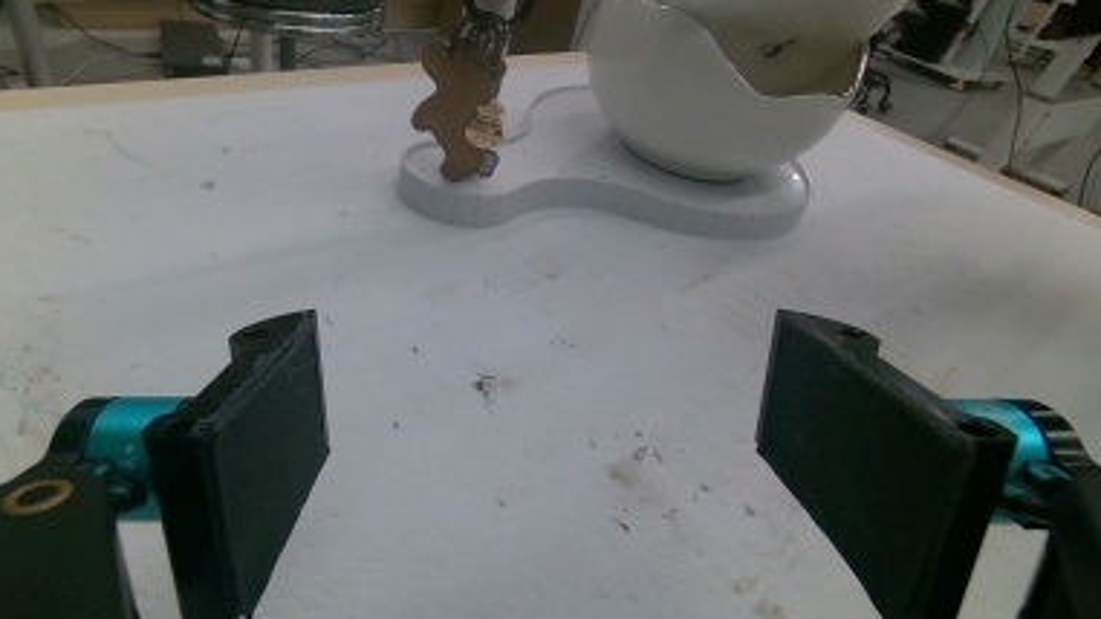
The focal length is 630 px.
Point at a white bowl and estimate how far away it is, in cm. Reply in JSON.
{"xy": [715, 131], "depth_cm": 29.6}
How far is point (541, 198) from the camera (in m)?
0.302
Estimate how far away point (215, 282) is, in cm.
21.9
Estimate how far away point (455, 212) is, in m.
0.275
